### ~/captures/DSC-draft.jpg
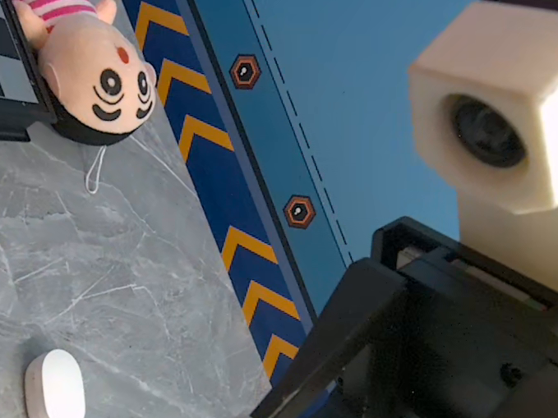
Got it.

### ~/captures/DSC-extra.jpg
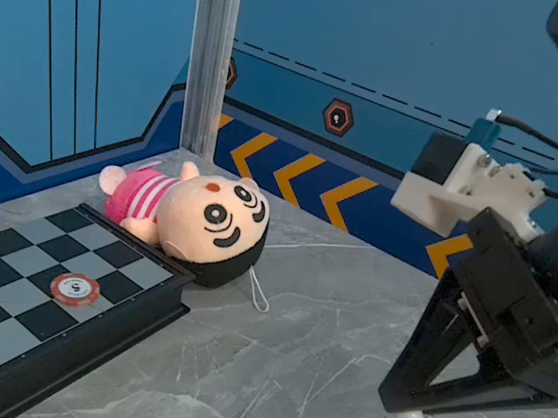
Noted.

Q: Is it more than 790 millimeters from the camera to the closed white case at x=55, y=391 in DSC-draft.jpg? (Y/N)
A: N
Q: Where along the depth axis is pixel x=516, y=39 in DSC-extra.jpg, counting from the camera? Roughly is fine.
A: 670 millimeters
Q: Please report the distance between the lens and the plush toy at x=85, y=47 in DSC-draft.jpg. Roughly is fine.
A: 504 millimeters
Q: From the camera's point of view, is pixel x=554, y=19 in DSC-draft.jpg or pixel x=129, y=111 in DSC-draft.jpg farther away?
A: pixel x=129, y=111 in DSC-draft.jpg
